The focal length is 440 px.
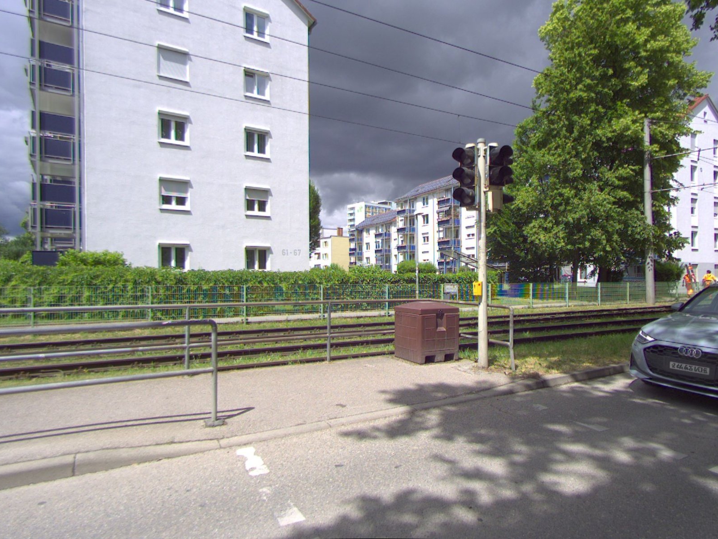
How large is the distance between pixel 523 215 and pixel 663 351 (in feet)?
72.4

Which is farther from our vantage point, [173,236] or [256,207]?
[256,207]

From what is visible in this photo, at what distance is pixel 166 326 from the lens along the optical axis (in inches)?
471

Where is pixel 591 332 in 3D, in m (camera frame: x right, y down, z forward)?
(5.70, 1.49, 10.58)

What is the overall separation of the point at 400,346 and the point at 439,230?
59.4m

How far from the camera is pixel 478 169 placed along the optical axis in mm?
6246

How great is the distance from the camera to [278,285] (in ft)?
51.6

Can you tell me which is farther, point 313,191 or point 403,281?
point 313,191

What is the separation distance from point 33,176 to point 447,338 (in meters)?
18.8

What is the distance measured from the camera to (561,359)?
6372mm

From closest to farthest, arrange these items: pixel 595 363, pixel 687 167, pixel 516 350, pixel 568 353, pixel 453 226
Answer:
pixel 595 363 < pixel 568 353 < pixel 516 350 < pixel 687 167 < pixel 453 226

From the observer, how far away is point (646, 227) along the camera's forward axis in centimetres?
2319

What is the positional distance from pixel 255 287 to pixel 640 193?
2212 cm

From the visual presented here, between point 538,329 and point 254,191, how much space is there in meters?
15.0

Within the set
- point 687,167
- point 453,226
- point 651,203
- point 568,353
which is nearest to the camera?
point 568,353

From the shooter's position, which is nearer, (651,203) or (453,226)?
(651,203)

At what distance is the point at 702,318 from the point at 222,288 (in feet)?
42.6

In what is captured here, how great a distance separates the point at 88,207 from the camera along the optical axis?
18.1 m

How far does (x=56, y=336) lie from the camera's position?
10.5 m

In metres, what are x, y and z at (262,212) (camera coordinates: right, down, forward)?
(-4.73, -2.69, 22.00)

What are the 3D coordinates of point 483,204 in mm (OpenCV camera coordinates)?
(1803, -909, 6317)

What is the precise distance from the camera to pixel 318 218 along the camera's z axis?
137ft

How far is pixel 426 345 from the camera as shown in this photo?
6.55 m
